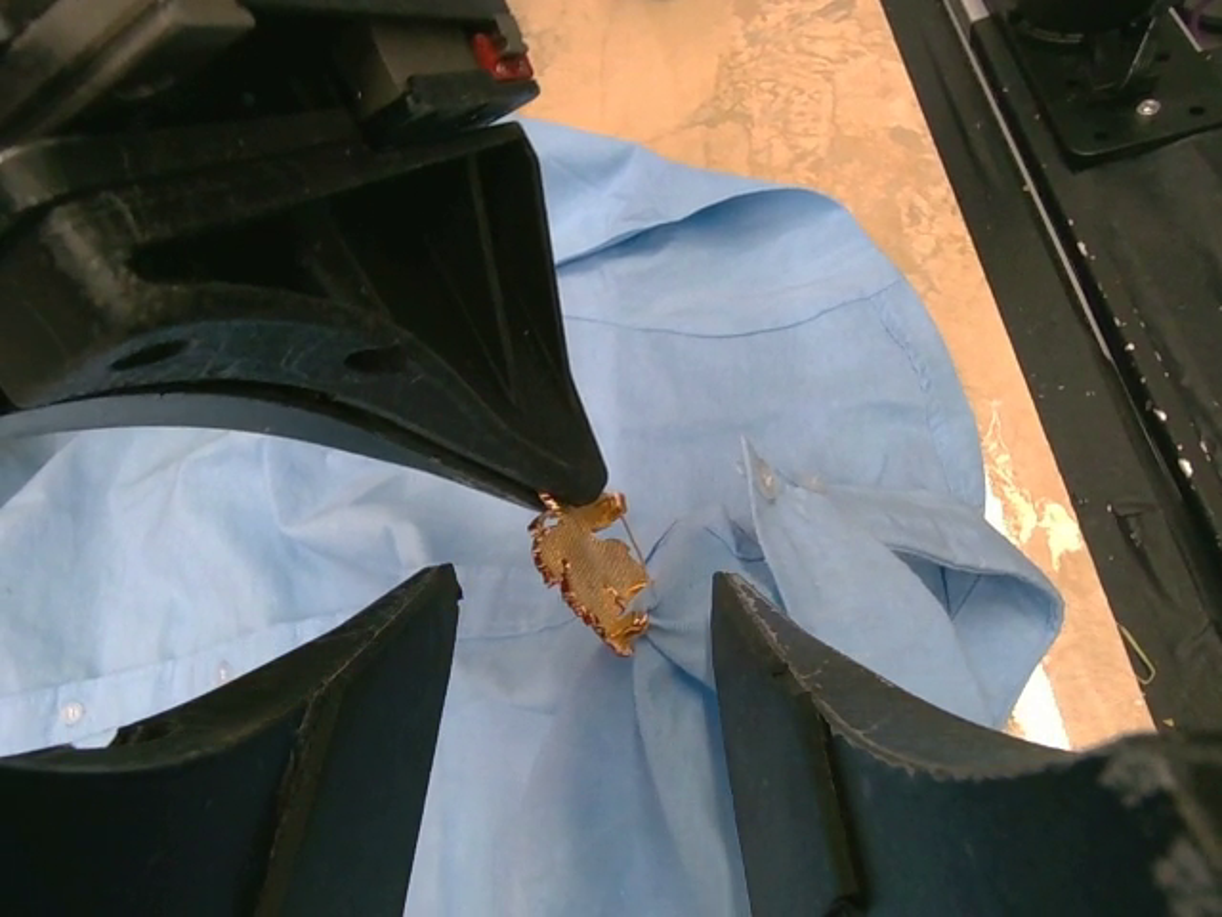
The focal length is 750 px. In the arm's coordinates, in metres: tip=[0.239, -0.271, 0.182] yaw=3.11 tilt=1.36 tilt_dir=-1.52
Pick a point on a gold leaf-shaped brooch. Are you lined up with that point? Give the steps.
Gold leaf-shaped brooch: at (596, 572)
Going straight down, the gripper lands at: (590, 594)
Error right in the picture: about 0.000 m
Error up in the picture: about 0.007 m
Picture right, in the arm's axes = (cos(yaw), sin(yaw)) = (cos(3.11), sin(3.11)) = (-1.000, 0.032)
Picture up, in the arm's axes = (-sin(yaw), cos(yaw)) = (-0.032, -1.000)
Move = error right * picture right + error up * picture up = 0.000 * (-1.000, 0.032) + 0.007 * (-0.032, -1.000) = (0.000, -0.007) m
New position = tip + move = (0.239, -0.271) + (0.000, -0.007) = (0.239, -0.278) m
Length of the move = sqrt(0.000^2 + (-0.007)^2) = 0.007 m
Lined up (within 0.02 m)? 0.007 < 0.02, so yes
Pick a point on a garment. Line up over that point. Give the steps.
Garment: at (766, 373)
Going straight down, the gripper lands at: (590, 594)
Error right in the picture: about 0.025 m
Error up in the picture: about 0.158 m
Picture right, in the arm's axes = (cos(yaw), sin(yaw)) = (cos(3.11), sin(3.11)) = (-1.000, 0.032)
Picture up, in the arm's axes = (-sin(yaw), cos(yaw)) = (-0.032, -1.000)
Move = error right * picture right + error up * picture up = 0.025 * (-1.000, 0.032) + 0.158 * (-0.032, -1.000) = (-0.030, -0.157) m
New position = tip + move = (0.239, -0.271) + (-0.030, -0.157) = (0.209, -0.428) m
Length of the move = sqrt((-0.030)^2 + (-0.157)^2) = 0.160 m
Lined up before the move (within 0.02 m)? 0.160 >= 0.02, so no
